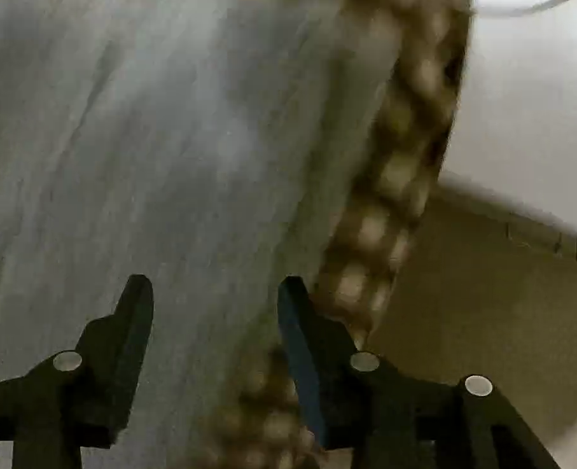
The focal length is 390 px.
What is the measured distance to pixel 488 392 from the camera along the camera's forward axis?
0.240 feet

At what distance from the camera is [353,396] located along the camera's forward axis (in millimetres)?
78

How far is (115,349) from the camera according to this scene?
0.262ft

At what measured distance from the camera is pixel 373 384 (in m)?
0.08

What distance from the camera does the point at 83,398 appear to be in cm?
6.6

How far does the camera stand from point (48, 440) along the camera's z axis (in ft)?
0.17

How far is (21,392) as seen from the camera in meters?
0.06

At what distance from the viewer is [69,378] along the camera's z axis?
6.7 centimetres

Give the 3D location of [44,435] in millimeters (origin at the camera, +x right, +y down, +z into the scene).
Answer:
(-40, 37, 52)

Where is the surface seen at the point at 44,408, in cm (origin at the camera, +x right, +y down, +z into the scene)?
(-4.3, 3.5, 5.8)

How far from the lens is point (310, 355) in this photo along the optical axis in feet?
0.29
